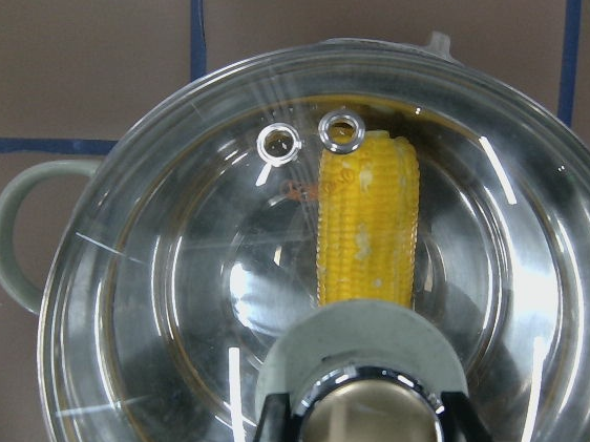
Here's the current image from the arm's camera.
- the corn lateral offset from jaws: right by 0.7 centimetres
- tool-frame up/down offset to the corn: up by 7.6 centimetres
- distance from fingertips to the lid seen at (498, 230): 14.1 centimetres
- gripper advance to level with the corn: 7.8 centimetres
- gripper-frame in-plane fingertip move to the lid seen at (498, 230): right by 7.8 centimetres and up by 5.3 centimetres
